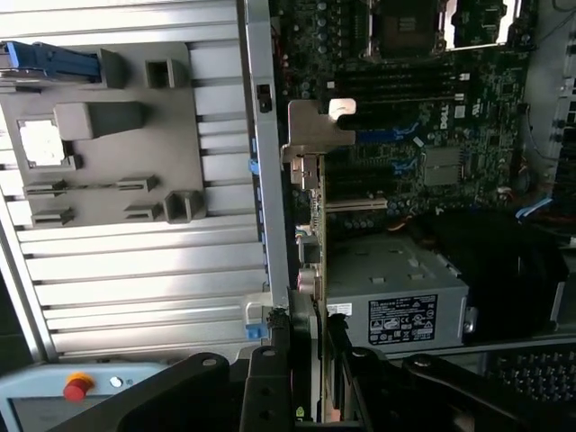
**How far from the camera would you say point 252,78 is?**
25.3 cm

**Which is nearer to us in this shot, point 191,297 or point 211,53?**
point 211,53

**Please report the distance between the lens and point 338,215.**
44.4 cm

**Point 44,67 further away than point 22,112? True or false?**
false

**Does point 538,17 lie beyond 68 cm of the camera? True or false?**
false

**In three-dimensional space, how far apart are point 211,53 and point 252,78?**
17.9 cm

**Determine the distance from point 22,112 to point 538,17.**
58.8 cm

